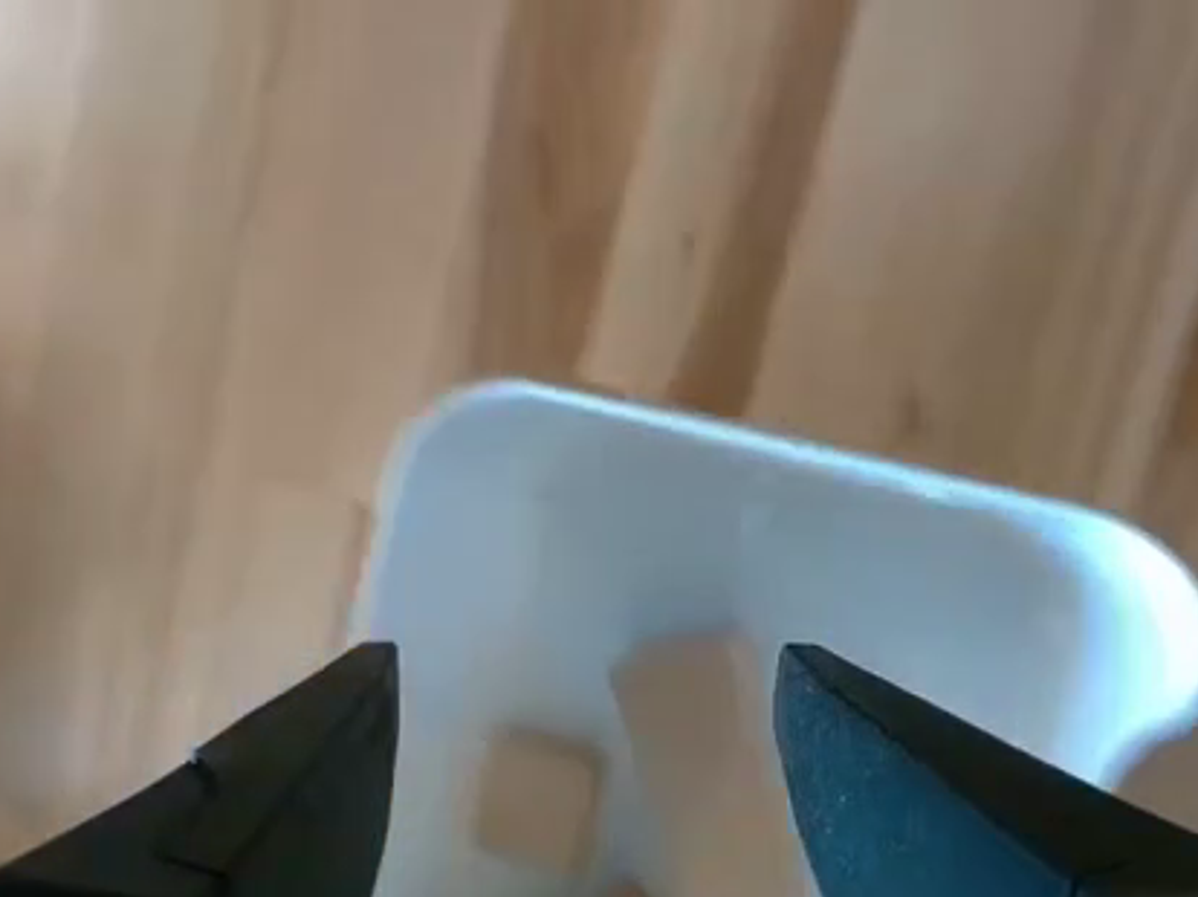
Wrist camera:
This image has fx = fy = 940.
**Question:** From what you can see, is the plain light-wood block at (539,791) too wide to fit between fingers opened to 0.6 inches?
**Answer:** Yes.

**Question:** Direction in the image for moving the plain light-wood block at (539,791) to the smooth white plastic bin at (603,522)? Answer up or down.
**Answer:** Up.

